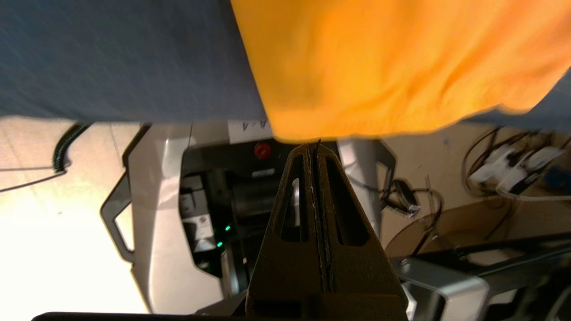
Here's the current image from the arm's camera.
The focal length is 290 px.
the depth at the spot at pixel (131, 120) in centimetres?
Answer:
About 14.8 cm.
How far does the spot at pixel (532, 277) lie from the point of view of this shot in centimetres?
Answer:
About 32.3 cm.
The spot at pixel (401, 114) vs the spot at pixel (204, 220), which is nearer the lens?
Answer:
The spot at pixel (401, 114).
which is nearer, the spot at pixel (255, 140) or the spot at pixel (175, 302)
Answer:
The spot at pixel (255, 140).
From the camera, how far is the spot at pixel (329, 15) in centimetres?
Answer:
About 10.5 cm.
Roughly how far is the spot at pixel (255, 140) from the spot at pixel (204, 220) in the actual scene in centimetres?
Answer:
About 21.4 cm.
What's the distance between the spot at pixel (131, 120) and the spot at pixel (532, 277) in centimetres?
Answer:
About 42.9 cm.
